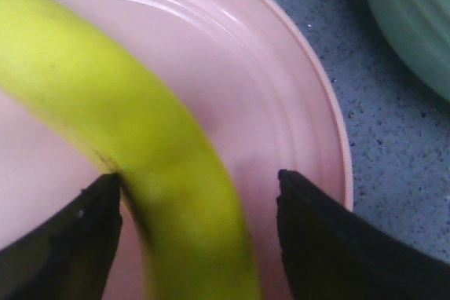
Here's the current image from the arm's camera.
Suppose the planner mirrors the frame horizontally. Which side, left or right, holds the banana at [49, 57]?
Right

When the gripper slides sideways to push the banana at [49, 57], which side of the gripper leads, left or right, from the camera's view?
Left

